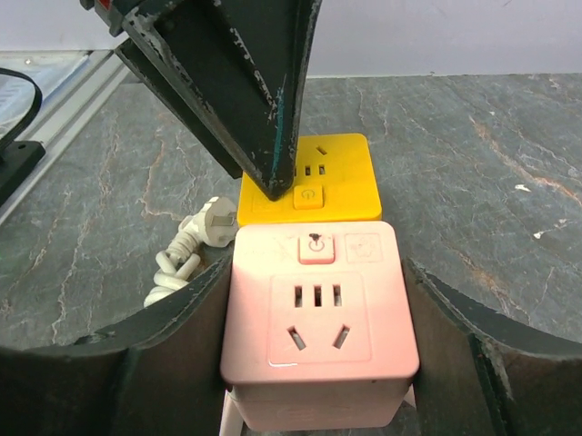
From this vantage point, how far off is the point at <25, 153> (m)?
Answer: 0.352 meters
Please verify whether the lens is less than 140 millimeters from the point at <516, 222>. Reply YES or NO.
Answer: NO
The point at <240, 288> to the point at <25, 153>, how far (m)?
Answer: 0.314 meters
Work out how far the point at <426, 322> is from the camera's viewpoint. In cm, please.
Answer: 10.7 centimeters
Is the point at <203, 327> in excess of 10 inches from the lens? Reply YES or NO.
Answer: NO
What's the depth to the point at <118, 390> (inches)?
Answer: 2.5 inches
